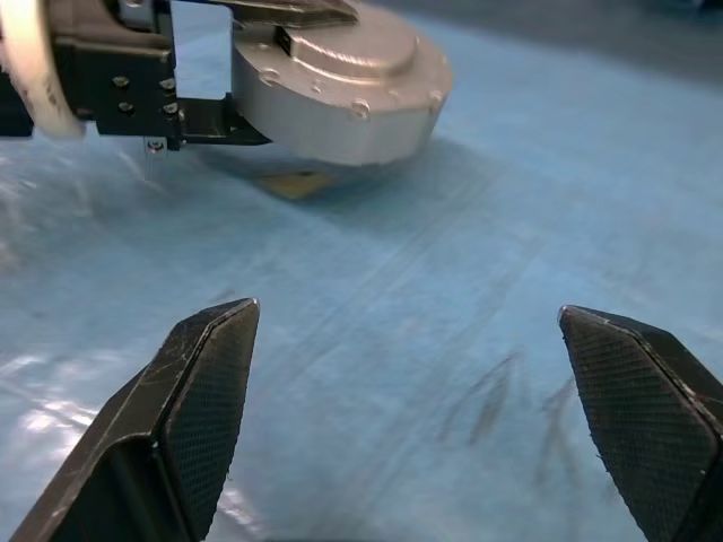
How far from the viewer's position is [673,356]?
0.237 feet

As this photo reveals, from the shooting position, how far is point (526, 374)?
0.497 ft

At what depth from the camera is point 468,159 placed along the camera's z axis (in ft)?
0.82

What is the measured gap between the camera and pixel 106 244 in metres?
0.19

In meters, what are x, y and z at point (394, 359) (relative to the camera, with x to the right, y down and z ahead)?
(0.013, 0.029, 0.156)

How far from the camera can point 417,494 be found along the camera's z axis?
12.4 centimetres

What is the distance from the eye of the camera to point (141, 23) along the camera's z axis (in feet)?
0.48

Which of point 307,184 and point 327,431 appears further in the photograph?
point 307,184

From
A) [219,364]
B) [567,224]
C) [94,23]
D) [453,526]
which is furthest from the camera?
[567,224]

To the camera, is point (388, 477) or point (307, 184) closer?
point (388, 477)

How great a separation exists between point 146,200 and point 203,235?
0.04 metres

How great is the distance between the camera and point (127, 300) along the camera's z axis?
6.64 inches

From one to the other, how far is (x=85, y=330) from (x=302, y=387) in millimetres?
82

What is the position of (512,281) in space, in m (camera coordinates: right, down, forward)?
(0.063, 0.003, 0.182)

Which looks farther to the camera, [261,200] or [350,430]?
[261,200]

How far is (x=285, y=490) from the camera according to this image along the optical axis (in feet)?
0.41

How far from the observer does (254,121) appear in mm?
179

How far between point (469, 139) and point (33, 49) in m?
0.21

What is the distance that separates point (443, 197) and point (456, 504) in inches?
5.66

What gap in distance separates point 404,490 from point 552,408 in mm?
55

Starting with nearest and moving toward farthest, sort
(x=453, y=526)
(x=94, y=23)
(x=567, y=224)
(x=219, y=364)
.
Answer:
(x=219, y=364) < (x=453, y=526) < (x=94, y=23) < (x=567, y=224)

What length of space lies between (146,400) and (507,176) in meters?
0.22

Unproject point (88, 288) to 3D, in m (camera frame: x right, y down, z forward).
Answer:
(-0.106, 0.005, 0.172)
